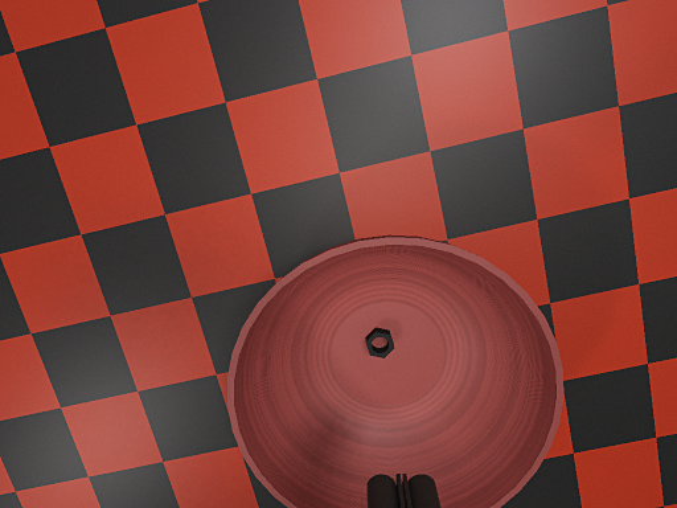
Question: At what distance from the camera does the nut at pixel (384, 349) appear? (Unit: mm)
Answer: Maybe 280 millimeters.

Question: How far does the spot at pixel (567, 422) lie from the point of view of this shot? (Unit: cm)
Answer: Its depth is about 29.6 centimeters.

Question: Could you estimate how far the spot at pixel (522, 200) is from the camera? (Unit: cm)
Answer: Depth: 26.7 centimeters.

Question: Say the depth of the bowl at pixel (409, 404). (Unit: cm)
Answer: About 29.1 centimeters.

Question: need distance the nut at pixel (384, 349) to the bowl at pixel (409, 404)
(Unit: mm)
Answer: ~35 millimeters

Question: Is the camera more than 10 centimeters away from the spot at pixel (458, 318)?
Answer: Yes.

